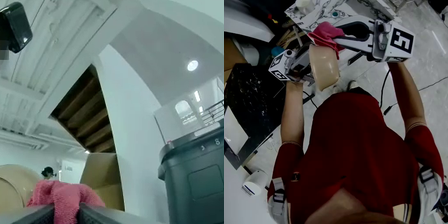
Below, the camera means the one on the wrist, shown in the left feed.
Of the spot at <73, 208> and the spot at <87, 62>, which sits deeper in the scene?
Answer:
the spot at <87, 62>
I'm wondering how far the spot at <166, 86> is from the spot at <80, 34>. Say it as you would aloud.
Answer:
two hundred forty-five centimetres
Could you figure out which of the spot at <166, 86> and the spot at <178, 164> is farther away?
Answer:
the spot at <166, 86>
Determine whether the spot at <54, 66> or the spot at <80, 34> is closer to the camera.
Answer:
the spot at <80, 34>
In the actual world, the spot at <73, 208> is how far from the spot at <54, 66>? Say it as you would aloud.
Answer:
two hundred twelve centimetres
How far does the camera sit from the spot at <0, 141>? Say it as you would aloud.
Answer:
two hundred thirty-four centimetres
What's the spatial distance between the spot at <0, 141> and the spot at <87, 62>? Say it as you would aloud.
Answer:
three hundred one centimetres
